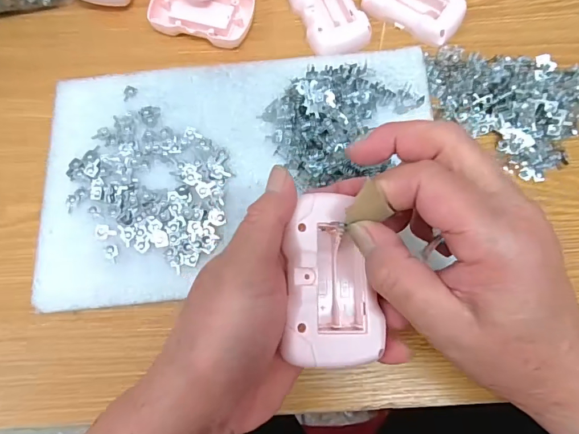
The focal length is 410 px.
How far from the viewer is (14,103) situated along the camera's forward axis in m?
0.348

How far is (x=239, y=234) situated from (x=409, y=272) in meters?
0.078

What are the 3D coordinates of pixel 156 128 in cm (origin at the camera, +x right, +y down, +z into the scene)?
(-10.6, -7.1, 32.1)

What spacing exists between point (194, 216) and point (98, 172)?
0.274ft

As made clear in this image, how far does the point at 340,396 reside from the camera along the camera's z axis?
27.9 centimetres

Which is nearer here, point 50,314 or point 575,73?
point 50,314

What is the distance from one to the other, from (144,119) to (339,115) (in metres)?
0.154

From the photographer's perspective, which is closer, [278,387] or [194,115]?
[278,387]

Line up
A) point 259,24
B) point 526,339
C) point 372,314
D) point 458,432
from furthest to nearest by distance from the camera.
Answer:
point 458,432
point 259,24
point 372,314
point 526,339

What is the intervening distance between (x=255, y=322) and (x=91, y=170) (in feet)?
0.662

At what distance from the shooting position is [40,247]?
0.294 m

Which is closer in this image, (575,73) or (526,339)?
(526,339)

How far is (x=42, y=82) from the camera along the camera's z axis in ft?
1.158

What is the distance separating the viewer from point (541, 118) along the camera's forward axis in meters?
0.324

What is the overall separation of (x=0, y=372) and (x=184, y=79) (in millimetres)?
248

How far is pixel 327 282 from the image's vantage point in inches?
8.68

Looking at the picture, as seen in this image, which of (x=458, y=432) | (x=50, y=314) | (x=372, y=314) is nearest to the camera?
(x=372, y=314)

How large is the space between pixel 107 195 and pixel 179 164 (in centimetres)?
5.7

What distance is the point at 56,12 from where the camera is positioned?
36.5 centimetres

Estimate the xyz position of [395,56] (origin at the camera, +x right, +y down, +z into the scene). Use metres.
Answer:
(0.089, -0.137, 0.346)

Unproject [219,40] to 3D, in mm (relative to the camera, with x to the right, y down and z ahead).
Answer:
(-61, -154, 348)

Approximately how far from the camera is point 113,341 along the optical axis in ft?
0.949

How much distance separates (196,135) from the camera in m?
0.319
